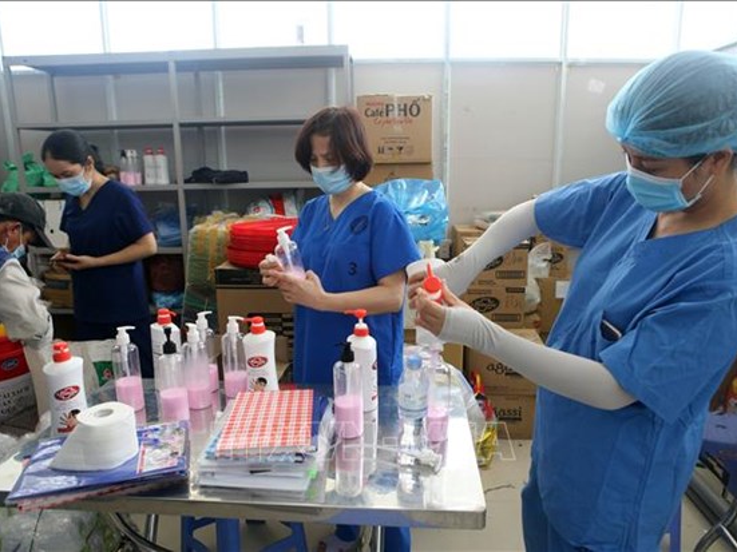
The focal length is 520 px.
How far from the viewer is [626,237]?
1.08 meters

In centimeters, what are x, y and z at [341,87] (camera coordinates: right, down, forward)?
(-18, -129, 356)

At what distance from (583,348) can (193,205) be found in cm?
310

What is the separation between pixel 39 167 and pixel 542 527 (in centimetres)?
362

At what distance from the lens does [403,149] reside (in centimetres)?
305

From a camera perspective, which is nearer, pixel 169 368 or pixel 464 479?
pixel 464 479

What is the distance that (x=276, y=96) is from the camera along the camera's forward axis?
3610 mm

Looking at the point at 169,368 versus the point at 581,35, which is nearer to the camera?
the point at 169,368

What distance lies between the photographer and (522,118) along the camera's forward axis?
3588 millimetres

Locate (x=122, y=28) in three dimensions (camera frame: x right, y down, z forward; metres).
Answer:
(-1.74, -1.75, 3.66)

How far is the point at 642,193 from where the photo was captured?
0.98 m

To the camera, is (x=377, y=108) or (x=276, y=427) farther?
(x=377, y=108)

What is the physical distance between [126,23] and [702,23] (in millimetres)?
3947

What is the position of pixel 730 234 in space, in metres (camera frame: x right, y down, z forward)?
(0.62, -0.07, 0.89)

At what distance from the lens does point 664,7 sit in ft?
11.5

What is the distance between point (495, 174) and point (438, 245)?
1.02 m

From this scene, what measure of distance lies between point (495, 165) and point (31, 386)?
3.07 m

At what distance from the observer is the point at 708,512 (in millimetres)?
2248

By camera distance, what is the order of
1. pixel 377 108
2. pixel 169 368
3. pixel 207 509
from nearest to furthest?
pixel 207 509 → pixel 169 368 → pixel 377 108

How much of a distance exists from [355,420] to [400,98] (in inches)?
91.0

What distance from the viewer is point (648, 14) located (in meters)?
3.53

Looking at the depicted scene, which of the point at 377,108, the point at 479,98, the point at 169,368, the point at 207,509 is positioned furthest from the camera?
the point at 479,98

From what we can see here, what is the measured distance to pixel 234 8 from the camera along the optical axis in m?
3.59
